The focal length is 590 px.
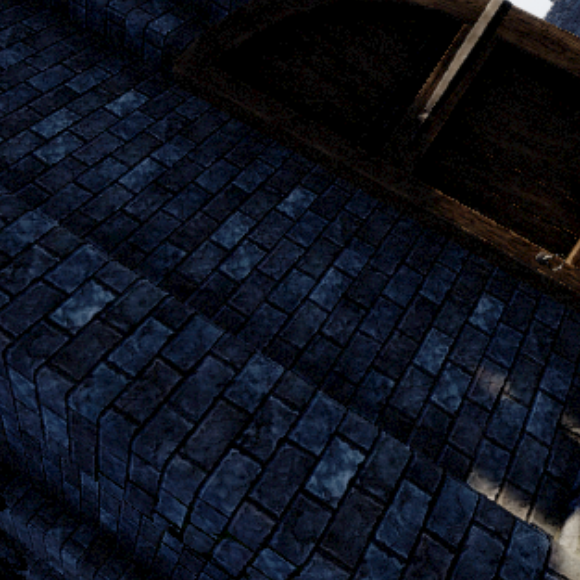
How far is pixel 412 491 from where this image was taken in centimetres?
276

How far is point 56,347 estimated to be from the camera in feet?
8.96

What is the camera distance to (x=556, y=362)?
402 cm

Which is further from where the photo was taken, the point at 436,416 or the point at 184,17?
the point at 184,17

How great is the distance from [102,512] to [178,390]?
2252 mm

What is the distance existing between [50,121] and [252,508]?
3131 mm

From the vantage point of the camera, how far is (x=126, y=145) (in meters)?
4.26

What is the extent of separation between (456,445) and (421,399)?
1.07 ft

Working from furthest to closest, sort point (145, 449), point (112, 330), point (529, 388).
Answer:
point (529, 388)
point (112, 330)
point (145, 449)

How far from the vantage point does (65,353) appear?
8.94 ft

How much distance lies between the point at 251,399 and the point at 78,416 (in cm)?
83

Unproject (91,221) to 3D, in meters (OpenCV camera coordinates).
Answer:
(-1.25, -0.41, 3.71)

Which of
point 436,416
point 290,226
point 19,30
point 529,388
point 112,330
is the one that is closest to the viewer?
point 112,330

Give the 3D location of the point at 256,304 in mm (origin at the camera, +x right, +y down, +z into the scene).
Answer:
(-213, 111, 3636)

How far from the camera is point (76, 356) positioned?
8.96 feet

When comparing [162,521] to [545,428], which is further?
[545,428]

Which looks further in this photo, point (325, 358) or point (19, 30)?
point (19, 30)

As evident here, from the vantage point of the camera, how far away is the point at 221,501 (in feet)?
8.12

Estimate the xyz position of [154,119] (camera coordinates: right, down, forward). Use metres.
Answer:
(-1.02, -1.23, 4.53)

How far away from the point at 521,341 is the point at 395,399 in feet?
3.64

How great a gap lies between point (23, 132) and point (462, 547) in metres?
3.71

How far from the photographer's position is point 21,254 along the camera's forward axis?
119 inches

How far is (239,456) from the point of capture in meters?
2.63
